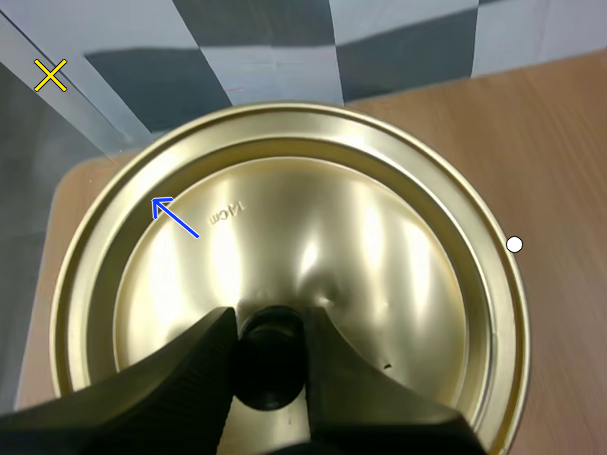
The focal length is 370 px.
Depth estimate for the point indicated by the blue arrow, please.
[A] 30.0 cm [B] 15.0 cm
[B]
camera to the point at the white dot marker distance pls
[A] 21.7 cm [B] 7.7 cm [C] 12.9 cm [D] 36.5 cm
[D]
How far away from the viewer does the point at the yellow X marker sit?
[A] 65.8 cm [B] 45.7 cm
[B]
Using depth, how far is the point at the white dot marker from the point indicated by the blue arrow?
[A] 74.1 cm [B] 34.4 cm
[B]
